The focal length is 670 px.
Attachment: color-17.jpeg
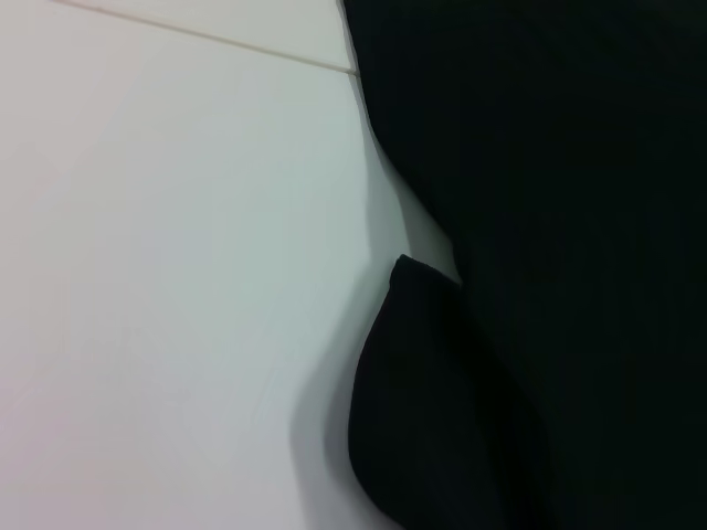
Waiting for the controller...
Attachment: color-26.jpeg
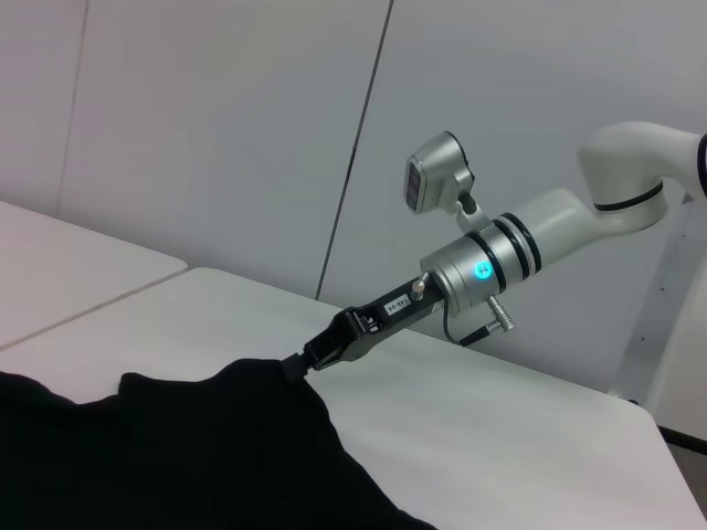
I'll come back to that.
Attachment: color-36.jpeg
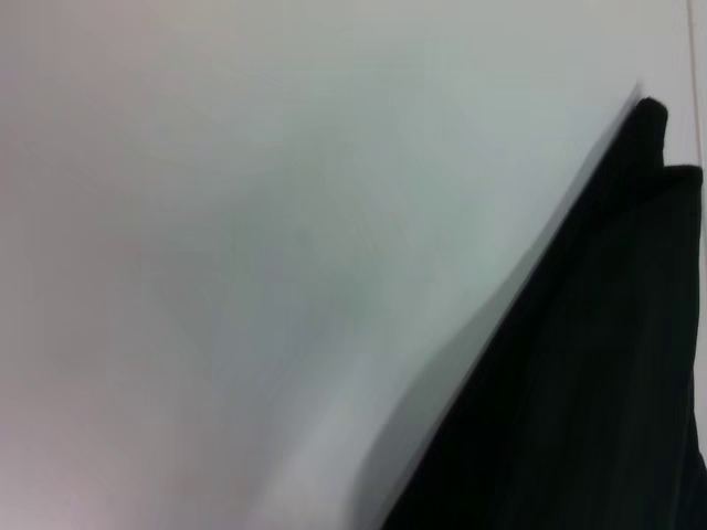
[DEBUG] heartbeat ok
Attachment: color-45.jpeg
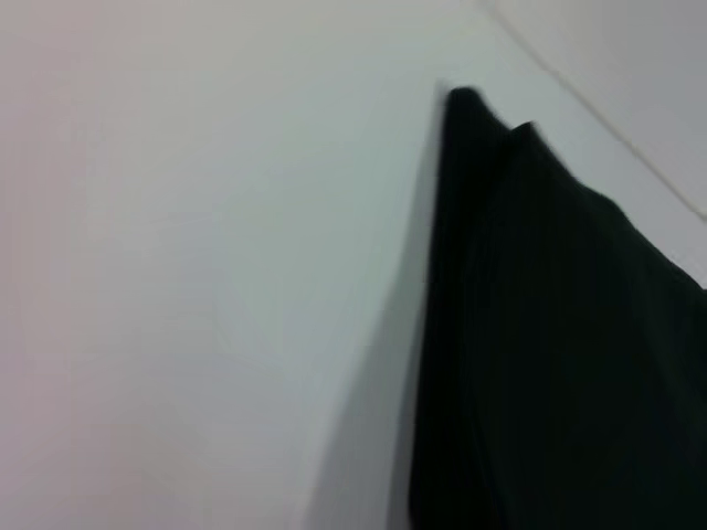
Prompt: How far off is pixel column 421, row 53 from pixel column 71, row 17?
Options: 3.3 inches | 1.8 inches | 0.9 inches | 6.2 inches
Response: 6.2 inches

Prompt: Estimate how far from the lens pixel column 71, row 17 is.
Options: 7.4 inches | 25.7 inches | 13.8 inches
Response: 7.4 inches

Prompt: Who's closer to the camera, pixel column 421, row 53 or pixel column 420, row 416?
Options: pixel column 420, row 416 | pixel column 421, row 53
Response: pixel column 420, row 416

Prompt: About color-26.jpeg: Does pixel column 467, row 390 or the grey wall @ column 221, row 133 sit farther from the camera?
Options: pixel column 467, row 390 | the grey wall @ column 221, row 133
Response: the grey wall @ column 221, row 133

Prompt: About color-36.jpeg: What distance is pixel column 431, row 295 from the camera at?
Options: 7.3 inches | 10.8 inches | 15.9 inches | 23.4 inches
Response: 7.3 inches

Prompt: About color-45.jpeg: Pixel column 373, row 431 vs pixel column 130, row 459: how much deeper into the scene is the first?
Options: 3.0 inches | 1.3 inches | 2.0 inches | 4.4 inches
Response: 2.0 inches

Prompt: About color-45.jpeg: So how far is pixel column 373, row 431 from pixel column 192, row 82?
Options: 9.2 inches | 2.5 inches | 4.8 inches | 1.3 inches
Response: 4.8 inches

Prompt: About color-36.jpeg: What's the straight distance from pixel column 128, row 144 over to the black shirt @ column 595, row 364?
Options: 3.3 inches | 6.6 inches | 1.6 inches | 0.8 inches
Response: 6.6 inches

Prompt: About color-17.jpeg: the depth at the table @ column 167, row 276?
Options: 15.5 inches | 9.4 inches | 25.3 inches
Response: 9.4 inches

